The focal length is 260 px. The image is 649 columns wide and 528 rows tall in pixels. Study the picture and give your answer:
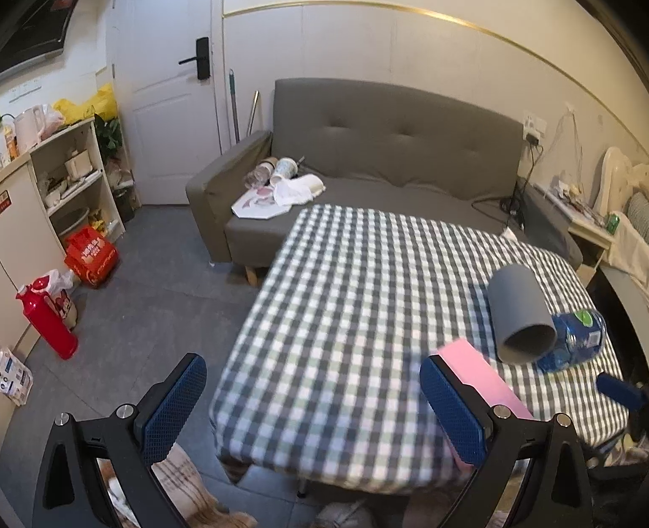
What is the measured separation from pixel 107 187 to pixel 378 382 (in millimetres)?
1741

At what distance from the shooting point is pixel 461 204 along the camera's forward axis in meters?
0.987

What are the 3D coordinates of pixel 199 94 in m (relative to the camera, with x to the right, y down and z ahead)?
(-0.654, -0.932, 1.066)

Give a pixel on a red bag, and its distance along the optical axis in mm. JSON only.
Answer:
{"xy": [90, 257], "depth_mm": 886}

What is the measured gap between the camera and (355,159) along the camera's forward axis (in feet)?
3.503

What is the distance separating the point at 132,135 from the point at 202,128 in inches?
24.32

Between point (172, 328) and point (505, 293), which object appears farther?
point (172, 328)

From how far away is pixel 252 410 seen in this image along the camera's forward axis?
182 millimetres

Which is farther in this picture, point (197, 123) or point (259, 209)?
point (197, 123)

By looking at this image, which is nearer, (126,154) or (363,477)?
(363,477)

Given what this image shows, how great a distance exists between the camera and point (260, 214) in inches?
33.01

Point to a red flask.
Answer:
(48, 318)

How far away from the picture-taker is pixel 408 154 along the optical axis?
101.7cm

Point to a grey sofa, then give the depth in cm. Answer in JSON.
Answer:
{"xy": [386, 162], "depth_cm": 105.1}

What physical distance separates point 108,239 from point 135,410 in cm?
171.8

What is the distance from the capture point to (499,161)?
3.037 feet

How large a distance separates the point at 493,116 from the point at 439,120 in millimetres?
275

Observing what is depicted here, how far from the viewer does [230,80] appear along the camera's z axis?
2.916 ft

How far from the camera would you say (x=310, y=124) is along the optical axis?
3.380 ft

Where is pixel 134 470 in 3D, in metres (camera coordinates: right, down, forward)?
(-0.045, 0.049, 0.034)
